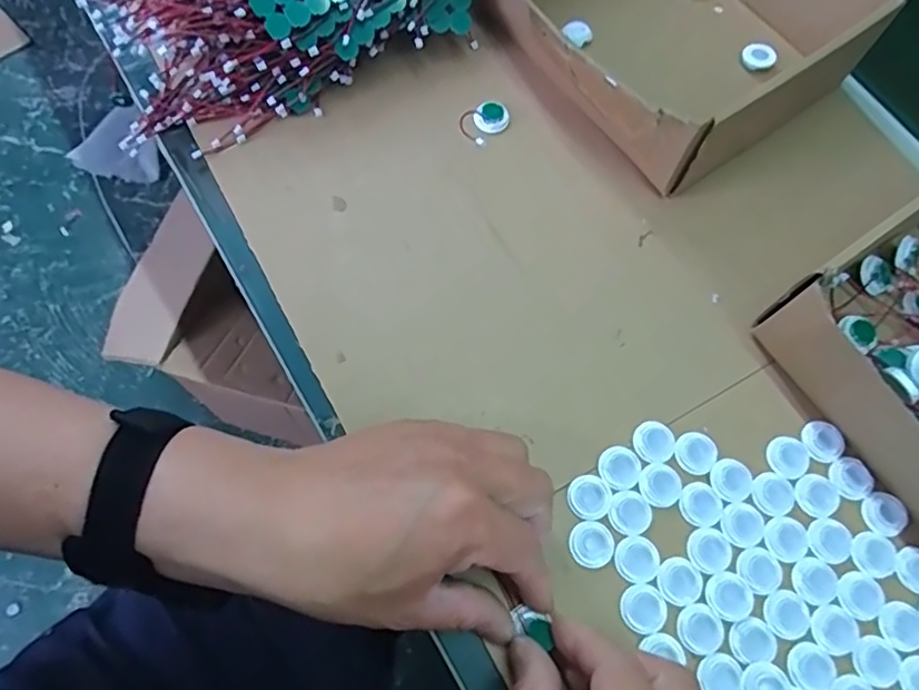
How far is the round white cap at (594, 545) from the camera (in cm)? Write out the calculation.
Opposite edges: (591, 521), (591, 569)
True span ≈ 2.5 cm
Apparent span = 569 - 521 = 48 px
Focal length ≈ 640 px
Depth = focal length × true span / apparent span = 640 × 2.5 / 48 = 33.3 cm
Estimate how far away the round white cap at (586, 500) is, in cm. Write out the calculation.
Opposite edges: (589, 474), (589, 520)
True span ≈ 2.4 cm
Apparent span = 520 - 474 = 46 px
Depth = focal length × true span / apparent span = 640 × 2.4 / 46 = 33.4 cm
